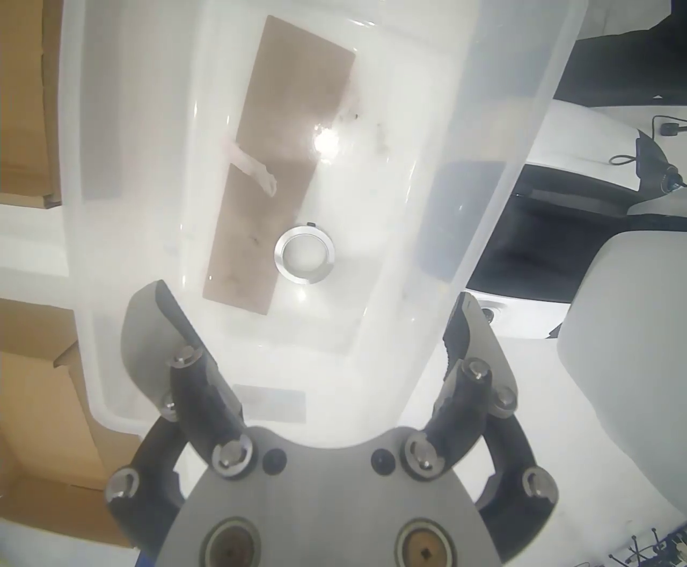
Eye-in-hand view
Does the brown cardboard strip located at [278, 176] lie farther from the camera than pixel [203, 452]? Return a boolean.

True

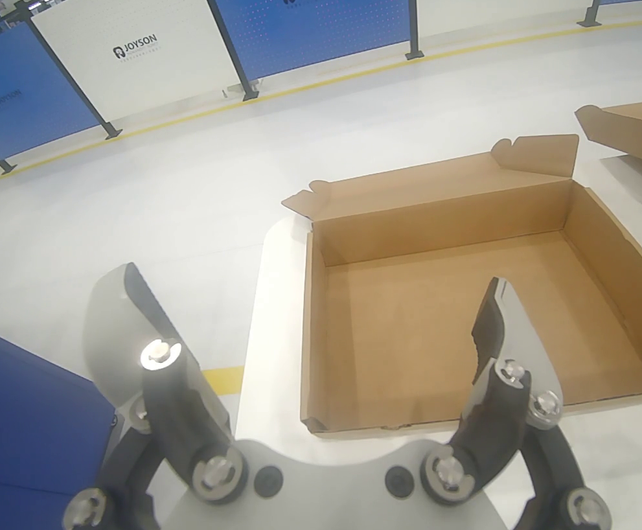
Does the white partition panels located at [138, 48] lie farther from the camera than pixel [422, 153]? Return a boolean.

True

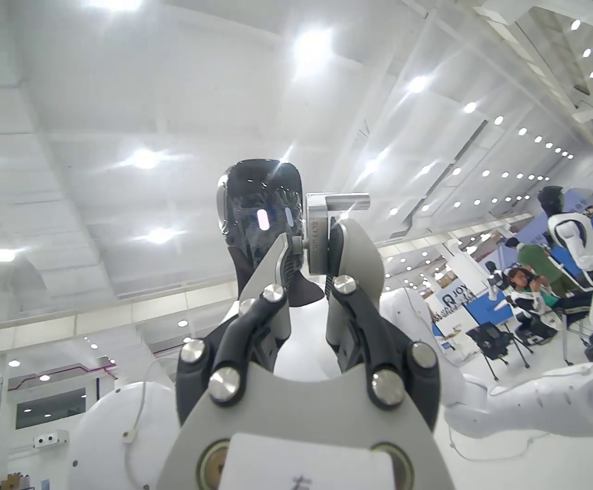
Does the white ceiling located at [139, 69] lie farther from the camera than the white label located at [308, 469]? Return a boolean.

True

